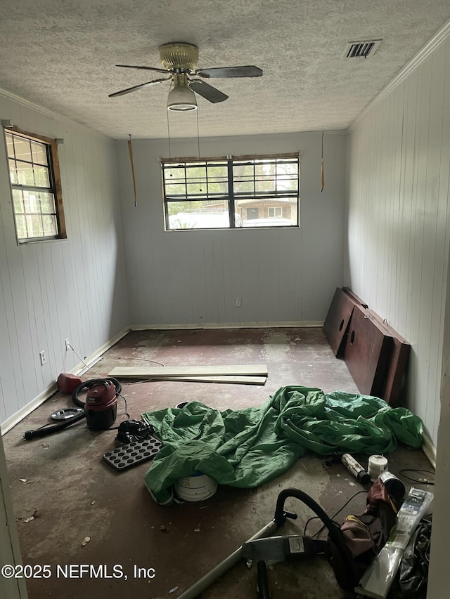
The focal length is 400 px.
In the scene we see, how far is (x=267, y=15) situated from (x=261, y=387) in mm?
2930

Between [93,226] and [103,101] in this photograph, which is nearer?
[103,101]

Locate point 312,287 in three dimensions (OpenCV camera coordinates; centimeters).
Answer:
(127, -17, 581)

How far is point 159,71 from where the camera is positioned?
8.79ft

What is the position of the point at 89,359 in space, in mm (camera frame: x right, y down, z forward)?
(-1600, 715, 4723)

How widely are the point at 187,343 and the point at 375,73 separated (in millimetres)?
3654

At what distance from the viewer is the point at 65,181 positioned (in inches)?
169

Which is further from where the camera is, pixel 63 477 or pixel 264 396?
pixel 264 396

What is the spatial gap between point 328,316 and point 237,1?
418 cm

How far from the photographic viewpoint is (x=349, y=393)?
10.8 ft

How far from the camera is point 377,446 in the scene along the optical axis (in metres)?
2.68

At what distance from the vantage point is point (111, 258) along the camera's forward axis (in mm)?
5531

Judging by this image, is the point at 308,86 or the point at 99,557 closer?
the point at 99,557

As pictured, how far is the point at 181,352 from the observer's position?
4.99m

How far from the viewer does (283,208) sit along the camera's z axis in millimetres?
5734

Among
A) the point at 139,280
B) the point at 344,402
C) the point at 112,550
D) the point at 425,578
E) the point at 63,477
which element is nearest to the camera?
the point at 425,578

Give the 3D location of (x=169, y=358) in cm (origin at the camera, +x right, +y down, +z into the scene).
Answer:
(-67, 71, 480)

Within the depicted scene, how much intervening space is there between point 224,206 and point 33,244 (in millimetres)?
2876

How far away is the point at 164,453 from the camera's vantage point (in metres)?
2.56

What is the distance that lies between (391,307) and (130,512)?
2.60 meters

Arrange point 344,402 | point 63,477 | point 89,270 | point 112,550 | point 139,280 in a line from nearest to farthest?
point 112,550 < point 63,477 < point 344,402 < point 89,270 < point 139,280

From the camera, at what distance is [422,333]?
2.77 metres

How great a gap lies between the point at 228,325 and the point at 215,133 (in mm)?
2700
